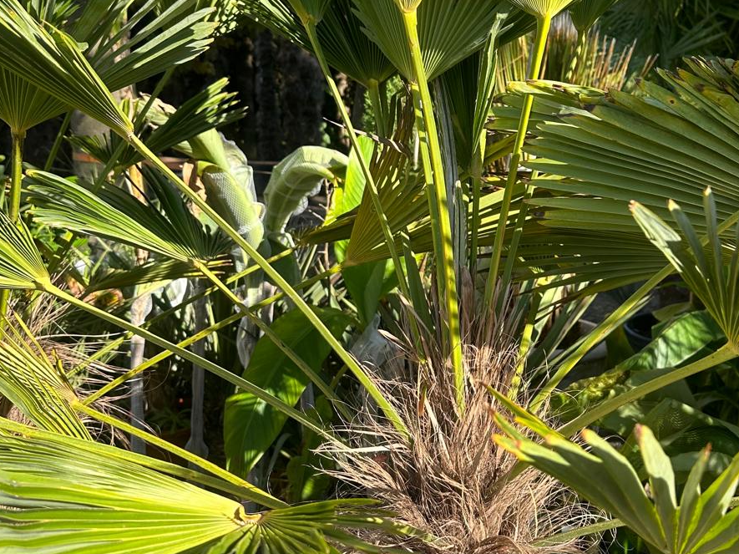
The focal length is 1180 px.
(1) Distance between the broad green leaf at (276, 383) and the shaded palm leaf at (128, 216) please
Solution: Roughly 0.42 m in a straight line.
(2) For this image, determine the depth of the shaded palm leaf at (128, 216).
Solution: It's about 1.73 m away.
